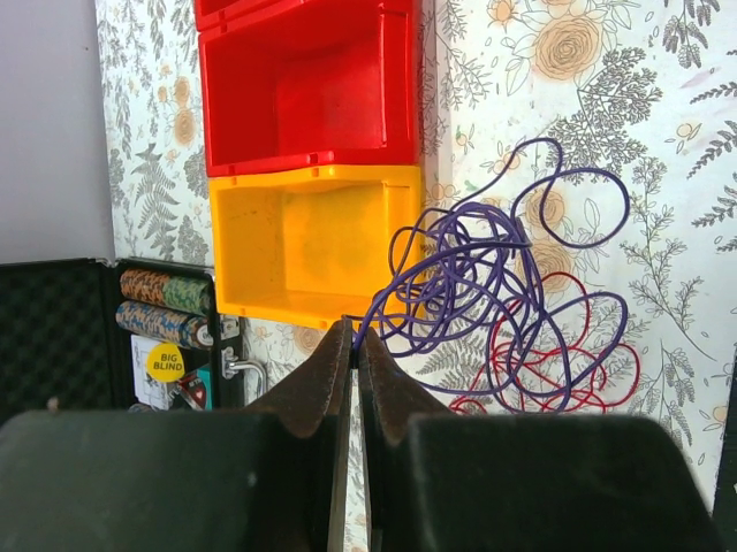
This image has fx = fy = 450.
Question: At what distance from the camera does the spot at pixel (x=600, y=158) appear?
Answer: The spot at pixel (x=600, y=158) sits about 0.29 m away.

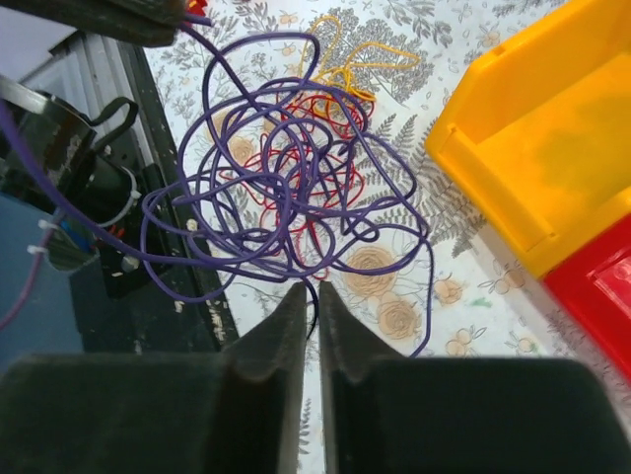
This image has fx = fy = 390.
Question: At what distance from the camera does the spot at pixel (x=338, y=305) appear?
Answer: The spot at pixel (x=338, y=305) sits about 0.11 m away.

